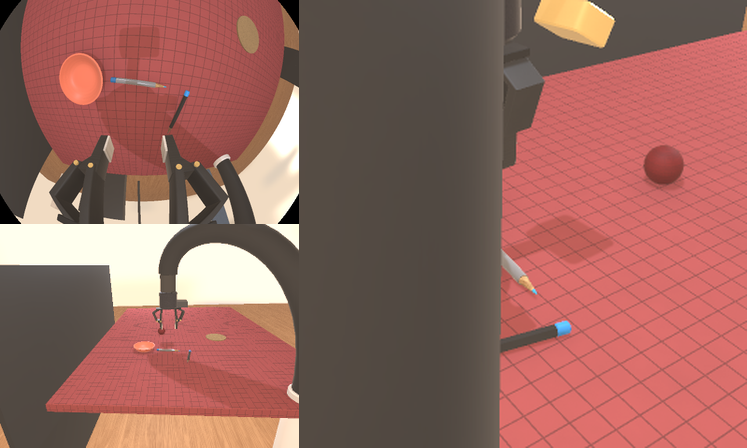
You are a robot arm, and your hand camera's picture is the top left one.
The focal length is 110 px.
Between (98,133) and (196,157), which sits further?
(196,157)

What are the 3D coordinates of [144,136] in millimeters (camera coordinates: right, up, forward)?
(-13, -62, 266)

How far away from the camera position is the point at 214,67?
182mm

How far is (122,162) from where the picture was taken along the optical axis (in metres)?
0.33

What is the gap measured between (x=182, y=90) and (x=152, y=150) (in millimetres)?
190

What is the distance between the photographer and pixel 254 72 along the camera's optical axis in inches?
7.19

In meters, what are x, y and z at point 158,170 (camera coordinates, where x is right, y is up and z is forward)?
(0.035, -0.229, 0.369)

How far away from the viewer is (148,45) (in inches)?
6.31

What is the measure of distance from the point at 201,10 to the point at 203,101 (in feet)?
0.67

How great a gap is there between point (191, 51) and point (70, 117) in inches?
12.60

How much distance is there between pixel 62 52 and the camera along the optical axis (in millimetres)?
142

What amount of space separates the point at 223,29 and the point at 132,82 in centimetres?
23.1

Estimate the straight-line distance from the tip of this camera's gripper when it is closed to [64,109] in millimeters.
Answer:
232

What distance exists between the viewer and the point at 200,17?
0.13 meters

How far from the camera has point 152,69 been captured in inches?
7.23

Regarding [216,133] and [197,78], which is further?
[216,133]

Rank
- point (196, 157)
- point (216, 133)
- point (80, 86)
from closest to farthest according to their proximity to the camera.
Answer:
point (80, 86)
point (216, 133)
point (196, 157)

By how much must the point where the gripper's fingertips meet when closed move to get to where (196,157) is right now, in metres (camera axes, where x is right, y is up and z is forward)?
(0.190, -0.139, 0.238)

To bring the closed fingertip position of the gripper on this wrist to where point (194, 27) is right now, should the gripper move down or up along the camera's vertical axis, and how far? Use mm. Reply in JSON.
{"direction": "up", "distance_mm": 191}

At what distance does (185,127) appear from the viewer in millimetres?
260

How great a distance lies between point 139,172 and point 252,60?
0.54 metres

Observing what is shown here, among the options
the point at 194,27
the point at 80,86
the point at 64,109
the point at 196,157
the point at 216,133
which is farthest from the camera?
the point at 196,157

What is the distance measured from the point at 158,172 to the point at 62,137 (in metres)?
0.38

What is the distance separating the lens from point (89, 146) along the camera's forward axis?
11.01 inches

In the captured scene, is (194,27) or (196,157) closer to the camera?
(194,27)

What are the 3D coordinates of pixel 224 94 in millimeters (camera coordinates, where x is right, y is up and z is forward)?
(187, 44, 216)

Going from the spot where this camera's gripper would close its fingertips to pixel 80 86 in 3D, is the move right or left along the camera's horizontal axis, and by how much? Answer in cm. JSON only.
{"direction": "left", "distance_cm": 13.0}
